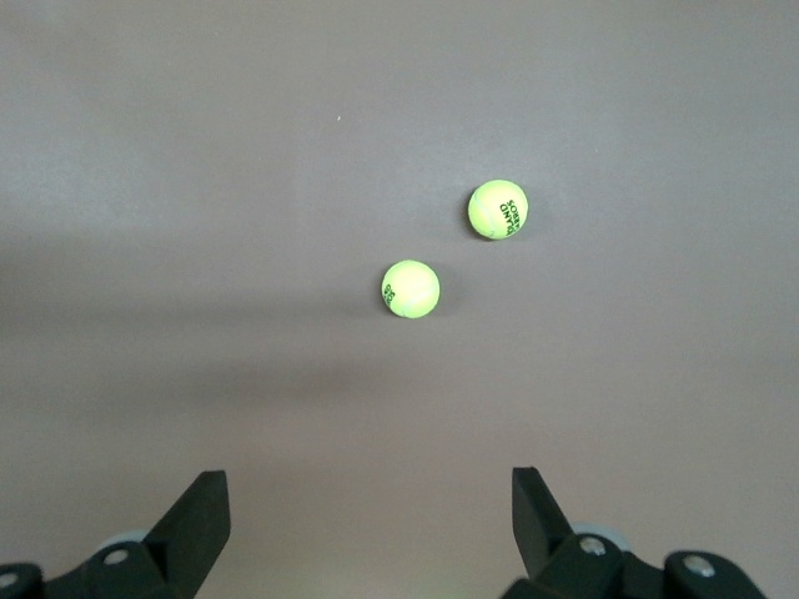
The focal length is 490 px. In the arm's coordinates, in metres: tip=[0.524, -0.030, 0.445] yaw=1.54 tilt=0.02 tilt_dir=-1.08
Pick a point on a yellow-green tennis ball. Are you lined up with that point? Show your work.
Yellow-green tennis ball: pixel (412, 290)
Where the gripper would land: (396, 309)
Gap right in the image ≈ 0.018 m
Gap up in the image ≈ 0.023 m
Image right, in the arm's axes = (cos(yaw), sin(yaw)) = (cos(1.54), sin(1.54)) = (0.031, 1.000)
Image up, in the arm's axes = (-sin(yaw), cos(yaw)) = (-1.000, 0.031)
Move = gap right × image right + gap up × image up = 0.018 × (0.031, 1.000) + 0.023 × (-1.000, 0.031) = (-0.022, 0.019) m
Goal = tip + move = (0.524, -0.030) + (-0.022, 0.019) = (0.502, -0.011) m
Length of the move = √((-0.022)² + 0.019²) = 0.029 m
Lined up (within 0.02 m)? 0.029 ≥ 0.02, so no
